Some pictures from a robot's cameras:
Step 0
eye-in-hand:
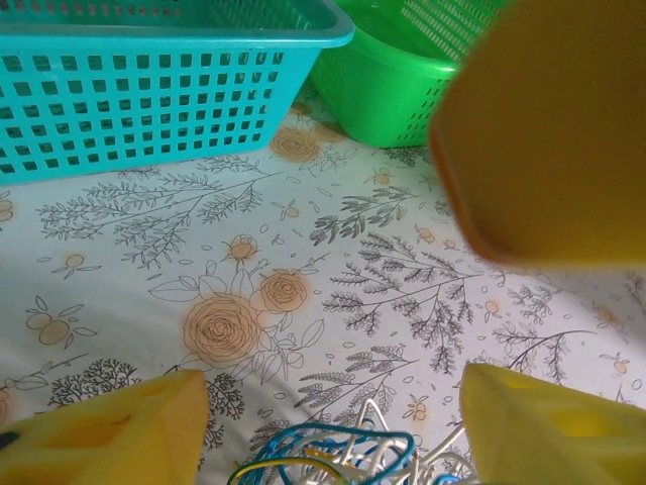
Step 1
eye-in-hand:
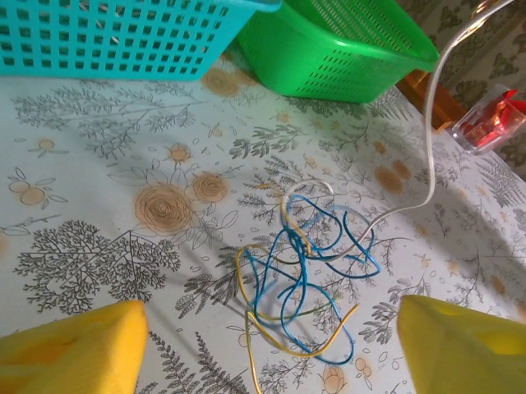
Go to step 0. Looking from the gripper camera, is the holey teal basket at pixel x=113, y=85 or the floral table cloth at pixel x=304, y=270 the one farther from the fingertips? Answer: The holey teal basket.
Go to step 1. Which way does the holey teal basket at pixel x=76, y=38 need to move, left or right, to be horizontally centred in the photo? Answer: Right.
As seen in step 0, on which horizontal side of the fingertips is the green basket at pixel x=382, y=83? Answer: Right.
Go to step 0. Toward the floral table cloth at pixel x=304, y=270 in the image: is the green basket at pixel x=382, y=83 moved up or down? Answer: Down.
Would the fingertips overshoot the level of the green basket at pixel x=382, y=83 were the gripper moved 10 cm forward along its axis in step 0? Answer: No.
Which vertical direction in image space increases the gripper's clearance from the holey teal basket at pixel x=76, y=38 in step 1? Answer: Down.
